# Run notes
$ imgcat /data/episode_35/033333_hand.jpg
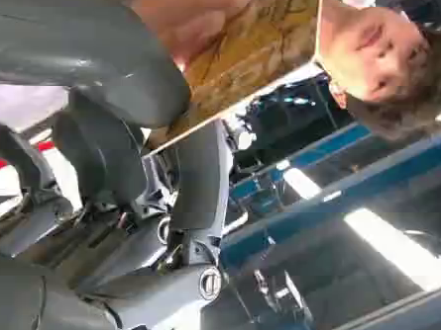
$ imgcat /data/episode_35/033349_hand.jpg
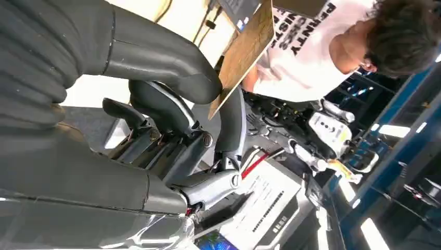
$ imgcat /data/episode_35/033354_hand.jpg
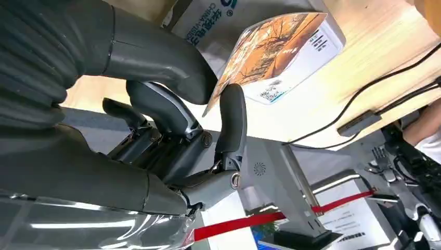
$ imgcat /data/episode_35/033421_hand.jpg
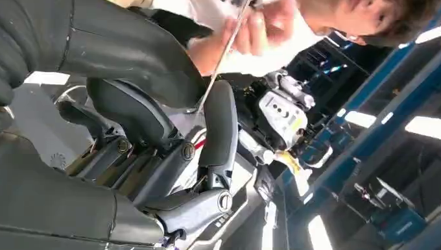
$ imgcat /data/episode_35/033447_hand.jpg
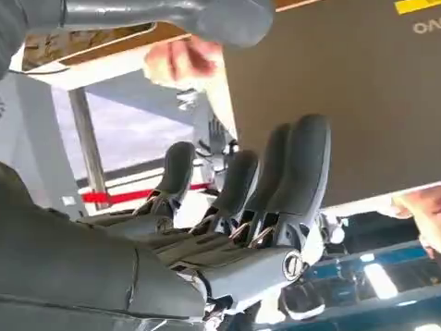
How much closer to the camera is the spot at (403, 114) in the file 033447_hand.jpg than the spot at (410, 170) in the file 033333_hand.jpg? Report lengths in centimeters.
432
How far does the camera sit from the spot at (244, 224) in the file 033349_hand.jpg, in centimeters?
692
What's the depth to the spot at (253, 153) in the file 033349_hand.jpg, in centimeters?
663
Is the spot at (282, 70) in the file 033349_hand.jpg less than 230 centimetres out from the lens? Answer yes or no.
yes
